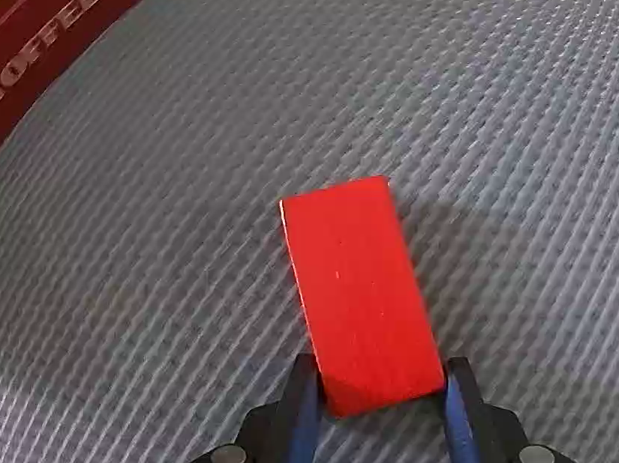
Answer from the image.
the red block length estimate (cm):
5.3
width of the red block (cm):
2.7
